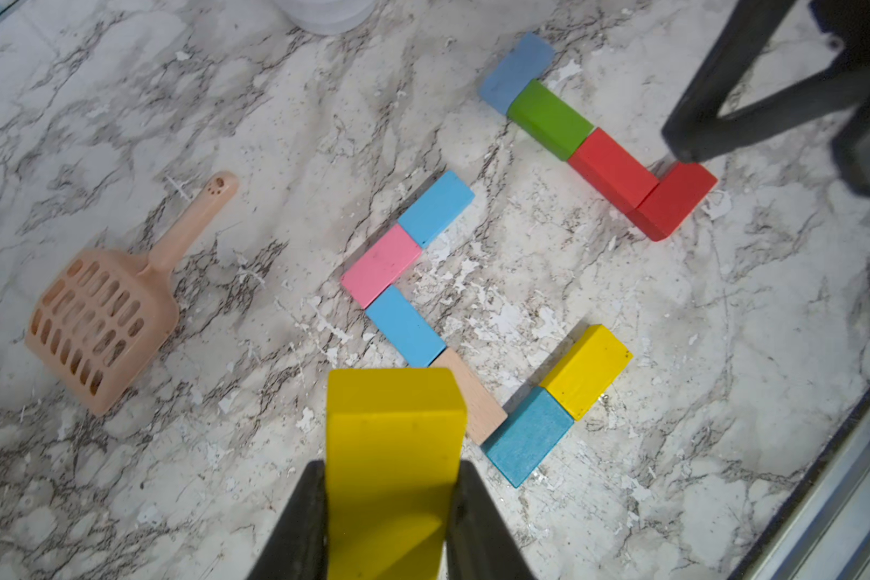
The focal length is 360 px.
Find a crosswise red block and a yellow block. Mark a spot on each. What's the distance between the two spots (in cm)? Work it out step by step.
Crosswise red block: pixel (687, 182), depth ~ 27.6 cm
Yellow block: pixel (396, 413), depth ~ 7.3 cm
Difference across the image ~ 24.6 cm
Depth difference = 27.6 - 7.3 = 20.3 cm
Straight-line distance = sqrt(difference across the image**2 + depth difference**2) = sqrt(24.6**2 + 20.3**2) = 31.9 cm
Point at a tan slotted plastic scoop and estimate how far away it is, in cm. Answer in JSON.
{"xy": [105, 314], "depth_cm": 26.1}
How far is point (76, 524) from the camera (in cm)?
26.1
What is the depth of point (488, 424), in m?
0.253
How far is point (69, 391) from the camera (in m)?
0.276
